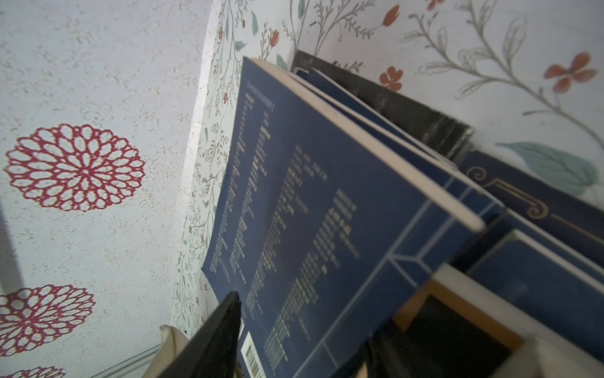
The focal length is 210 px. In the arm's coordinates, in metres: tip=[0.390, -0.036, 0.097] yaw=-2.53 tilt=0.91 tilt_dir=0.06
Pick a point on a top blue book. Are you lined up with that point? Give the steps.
Top blue book: pixel (310, 212)
Going straight down, the gripper lands at: (306, 303)
Gap right in the picture ≈ 0.005 m
Gap up in the picture ≈ 0.040 m
Picture right, in the arm's axes = (cos(yaw), sin(yaw)) = (cos(-2.53), sin(-2.53)) = (-0.819, -0.574)
Picture up, in the arm's axes = (-sin(yaw), cos(yaw)) = (0.574, -0.819)
Move = gap right · picture right + gap up · picture up = 0.005 · (-0.819, -0.574) + 0.040 · (0.574, -0.819) = (0.019, -0.036) m
New position = tip + move = (0.390, -0.036) + (0.019, -0.036) = (0.409, -0.072) m
Distance to move = √(0.019² + (-0.036)²) = 0.041 m
Lined up (within 0.02 m)? 0.041 ≥ 0.02, so no
